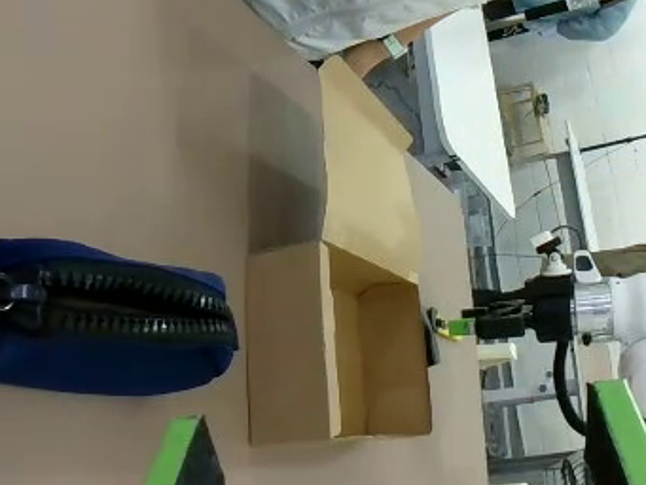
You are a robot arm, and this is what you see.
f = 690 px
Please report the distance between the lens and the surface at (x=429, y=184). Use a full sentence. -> Looking through the camera, the surface at (x=429, y=184) is about 46.8 inches away.
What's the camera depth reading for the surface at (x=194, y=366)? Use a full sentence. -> The surface at (x=194, y=366) is at a depth of 18.5 inches.
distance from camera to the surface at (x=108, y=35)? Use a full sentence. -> The z-distance from the camera to the surface at (x=108, y=35) is 20.9 inches.
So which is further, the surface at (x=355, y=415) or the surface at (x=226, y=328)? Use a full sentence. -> Given the surface at (x=355, y=415) and the surface at (x=226, y=328), the farther one from the lens is the surface at (x=355, y=415).
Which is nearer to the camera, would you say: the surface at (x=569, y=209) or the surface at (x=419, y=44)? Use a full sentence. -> Comparing the surface at (x=569, y=209) and the surface at (x=419, y=44), the smaller distance from the camera belongs to the surface at (x=419, y=44).
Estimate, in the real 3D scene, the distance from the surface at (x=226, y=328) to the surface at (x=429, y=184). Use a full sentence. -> Measured in 3D, the distance from the surface at (x=226, y=328) to the surface at (x=429, y=184) is 31.0 inches.
